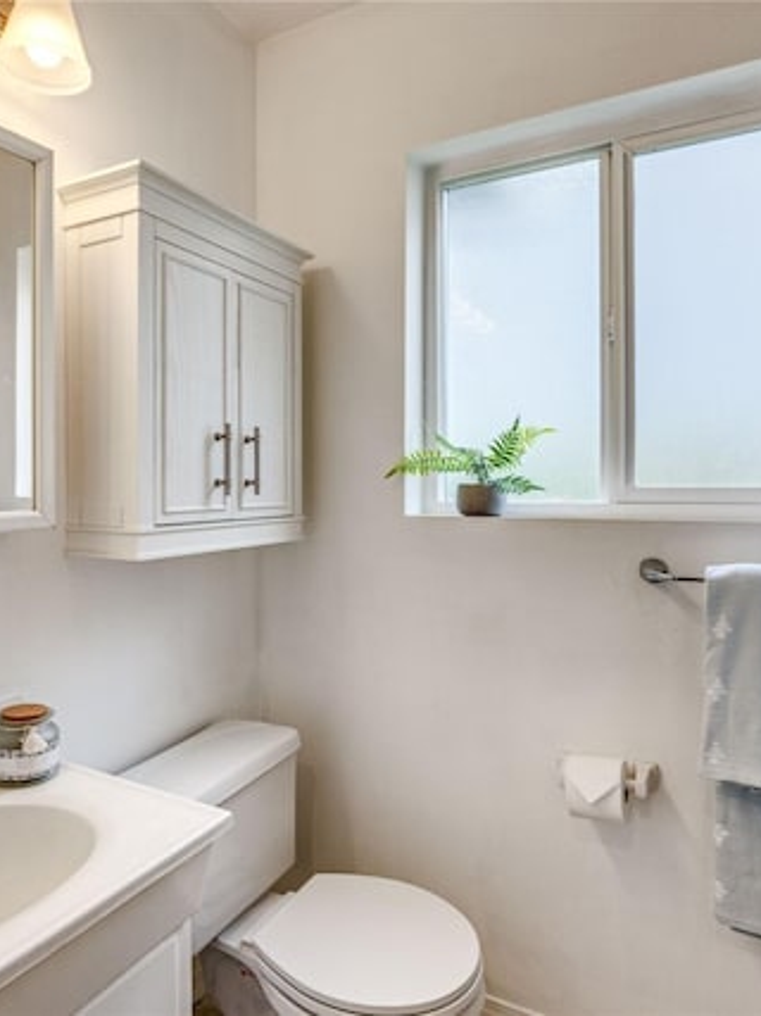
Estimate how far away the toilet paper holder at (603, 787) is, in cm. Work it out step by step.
Endpoints: (560, 776), (658, 786)
Physical size ≈ 21.2 cm
Size in the image = √((658 - 560)² + (786 - 776)²) = 99 px
Focal length ≈ 700 px
Depth = focal length · physical size / size in the image = 700 · 21.2 / 99 = 149.9 cm
